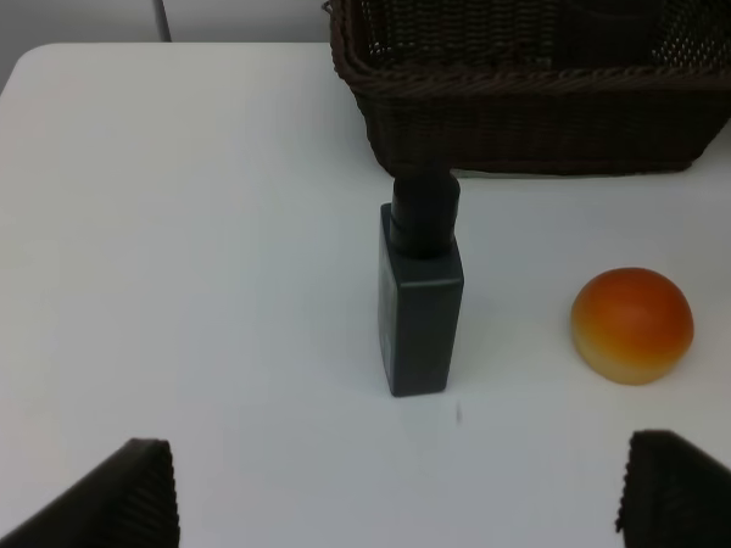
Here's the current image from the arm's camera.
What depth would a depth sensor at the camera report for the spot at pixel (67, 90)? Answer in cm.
60.2 cm.

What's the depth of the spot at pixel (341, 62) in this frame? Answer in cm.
46.5 cm.

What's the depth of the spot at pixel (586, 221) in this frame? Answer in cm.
52.0 cm.

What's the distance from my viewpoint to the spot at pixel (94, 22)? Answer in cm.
65.5 cm.

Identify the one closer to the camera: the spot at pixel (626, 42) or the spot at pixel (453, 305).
The spot at pixel (453, 305).

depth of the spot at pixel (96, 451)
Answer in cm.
40.2 cm.

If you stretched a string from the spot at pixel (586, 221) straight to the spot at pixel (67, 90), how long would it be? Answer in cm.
41.7 cm.

